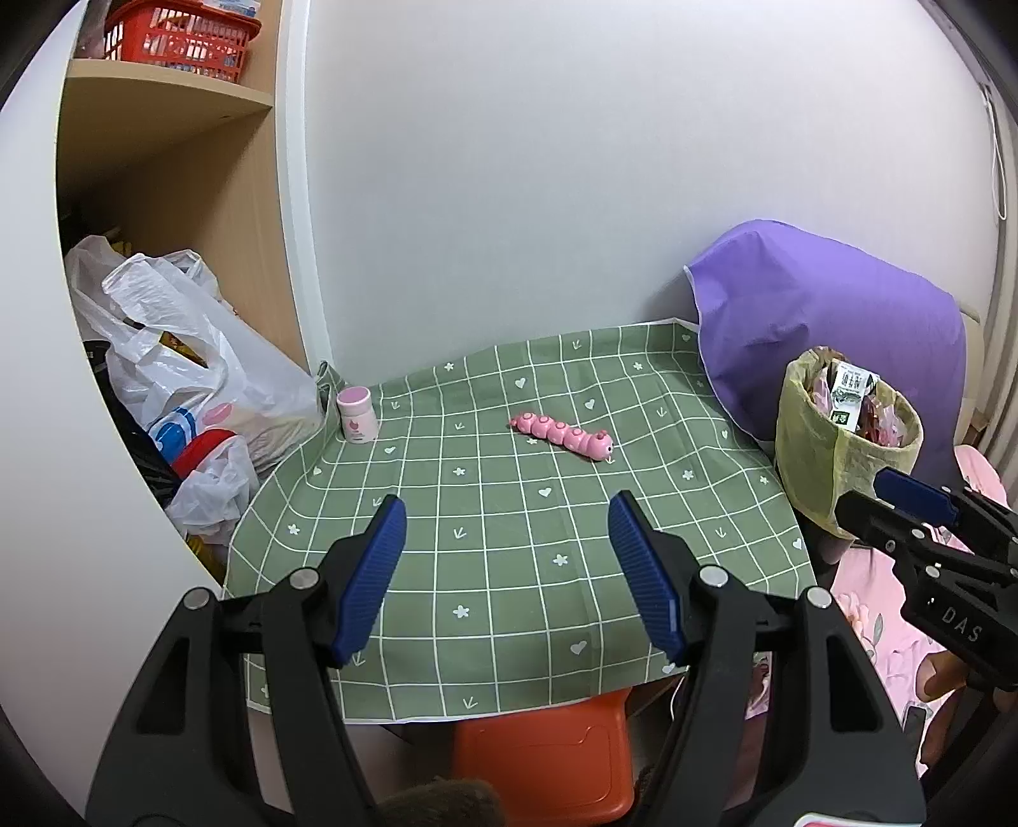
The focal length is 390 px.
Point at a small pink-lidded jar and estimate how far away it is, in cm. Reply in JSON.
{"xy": [355, 414], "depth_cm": 50.5}
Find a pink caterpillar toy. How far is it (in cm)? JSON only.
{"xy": [564, 436], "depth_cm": 50.9}
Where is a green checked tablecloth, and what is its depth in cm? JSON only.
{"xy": [509, 528], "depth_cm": 40.3}
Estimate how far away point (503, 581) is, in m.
0.346
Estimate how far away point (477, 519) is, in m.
0.415
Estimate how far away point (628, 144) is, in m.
0.436
